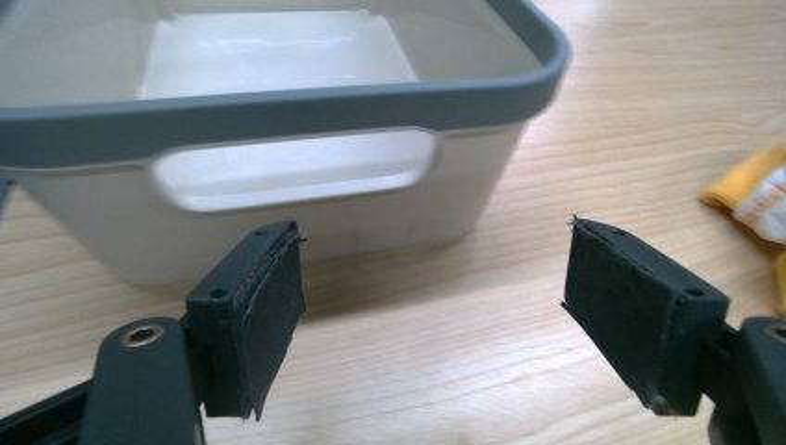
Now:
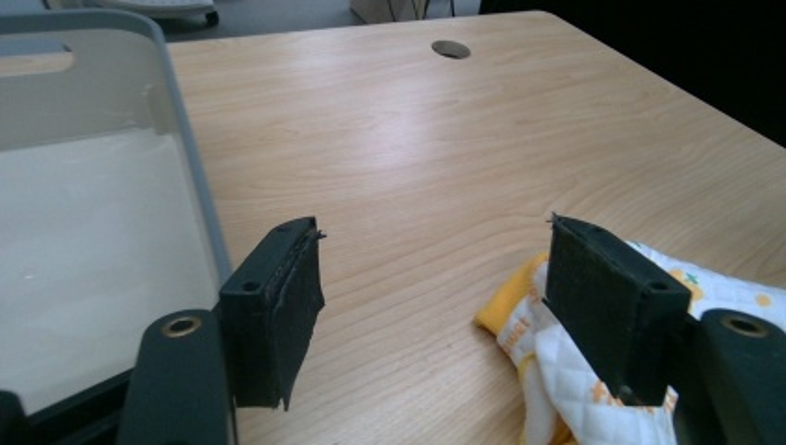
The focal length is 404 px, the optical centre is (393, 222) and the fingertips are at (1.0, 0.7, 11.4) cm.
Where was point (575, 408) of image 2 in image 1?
out of view
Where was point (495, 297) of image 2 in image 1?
[730, 175]
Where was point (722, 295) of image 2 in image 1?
out of view
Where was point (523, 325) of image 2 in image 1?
[780, 191]
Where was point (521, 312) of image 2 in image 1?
[778, 179]
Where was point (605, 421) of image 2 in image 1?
out of view
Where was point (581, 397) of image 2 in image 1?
out of view
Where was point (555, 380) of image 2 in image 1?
out of view
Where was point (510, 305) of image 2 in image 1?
[753, 179]
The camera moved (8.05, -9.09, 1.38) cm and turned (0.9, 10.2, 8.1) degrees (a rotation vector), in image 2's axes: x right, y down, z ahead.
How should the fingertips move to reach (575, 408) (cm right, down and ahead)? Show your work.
Same point in image 1: out of view, so can't triangulate
Estimated depth ≈ 15.3 cm
Right of the camera = (x - centre x) * depth / focal length = (575 - 393) * 15.3 / 404 = 6.9 cm
Down from the camera = (y - centre y) * depth / focal length = (408 - 222) * 15.3 / 404 = 7.0 cm
From the fingertips = (right, down, depth) - fingertips = (6.9, 7.0, 15.3) - (1.0, 0.7, 11.4) = (5.9, 6.3, 3.9) cm
Between the fingers? no
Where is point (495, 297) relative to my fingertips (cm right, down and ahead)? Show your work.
Same point in image 1: (730, 175)
Lens distortion: small
Corrected for the turn = (730, 175) rotated by (-0.9, -10.2, -8.1) degrees = (614, 150)
Disparity in y = 150 - 297 = -147 px
Pixels from centre = 150 - 222 = -72 px
Depth = (focal length * move down - pixels from centre * move ahead) / disparity = (404 * (-9.09) - (-72) * 1.38) / (-147) = (-3672.36 - (-99.36)) / (-147) = -3573 / (-147) = 24.3 cm
Right of the camera = (x - centre x) * depth / focal length = (495 - 393) * 24.3 / 404 = 6.1 cm
Down from the camera = (y - centre y) * depth / focal length = (297 - 222) * 24.3 / 404 = 4.5 cm
From the fingertips = (right, down, depth) - fingertips = (6.1, 4.5, 24.3) - (1.0, 0.7, 11.4) = (5.1, 3.8, 12.9) cm
Between the fingers? no
